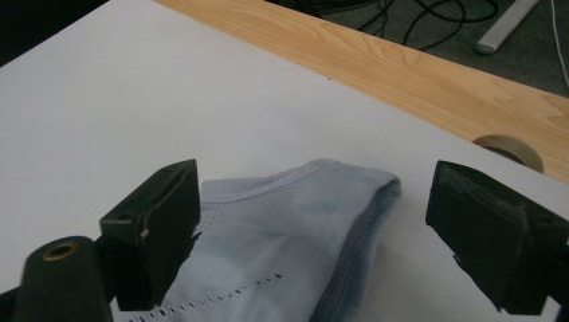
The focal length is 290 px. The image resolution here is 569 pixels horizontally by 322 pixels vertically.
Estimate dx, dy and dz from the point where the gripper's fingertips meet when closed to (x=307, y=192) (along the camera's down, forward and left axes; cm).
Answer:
(1.5, 8.1, -0.7)

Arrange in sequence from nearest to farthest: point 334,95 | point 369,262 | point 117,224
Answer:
point 117,224 → point 369,262 → point 334,95

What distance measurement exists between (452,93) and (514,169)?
0.096 metres

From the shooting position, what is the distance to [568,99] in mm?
242

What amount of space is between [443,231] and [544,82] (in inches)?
50.00

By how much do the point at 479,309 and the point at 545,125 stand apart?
0.548 ft

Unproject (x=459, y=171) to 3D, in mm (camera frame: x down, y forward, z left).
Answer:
(3, 82, -50)

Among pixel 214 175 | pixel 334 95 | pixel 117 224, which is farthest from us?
pixel 334 95

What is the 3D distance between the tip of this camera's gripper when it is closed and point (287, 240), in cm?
8.1

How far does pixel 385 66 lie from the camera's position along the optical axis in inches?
11.79

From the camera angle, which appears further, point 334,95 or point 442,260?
point 334,95

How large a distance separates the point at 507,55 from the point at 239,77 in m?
1.219

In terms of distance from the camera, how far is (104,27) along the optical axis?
0.410 meters

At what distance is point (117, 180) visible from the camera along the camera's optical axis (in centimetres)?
25.3

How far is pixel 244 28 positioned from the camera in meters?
0.382

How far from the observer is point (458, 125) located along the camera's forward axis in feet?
0.810

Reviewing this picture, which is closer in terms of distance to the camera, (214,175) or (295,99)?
(214,175)

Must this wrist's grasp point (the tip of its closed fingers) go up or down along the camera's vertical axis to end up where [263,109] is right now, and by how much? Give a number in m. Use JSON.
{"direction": "up", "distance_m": 0.054}

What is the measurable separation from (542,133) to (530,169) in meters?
0.057

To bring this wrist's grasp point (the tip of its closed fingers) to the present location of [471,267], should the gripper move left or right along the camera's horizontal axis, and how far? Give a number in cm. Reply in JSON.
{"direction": "right", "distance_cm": 4.0}

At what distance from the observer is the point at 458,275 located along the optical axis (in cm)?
16.9

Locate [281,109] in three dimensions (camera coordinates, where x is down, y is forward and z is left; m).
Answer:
(-0.046, 0.265, 0.003)

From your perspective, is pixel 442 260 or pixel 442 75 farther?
pixel 442 75

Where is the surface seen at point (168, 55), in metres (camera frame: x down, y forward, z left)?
(-0.125, 0.345, 0.137)

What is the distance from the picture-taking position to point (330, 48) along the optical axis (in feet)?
1.081

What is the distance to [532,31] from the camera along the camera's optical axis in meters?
1.129
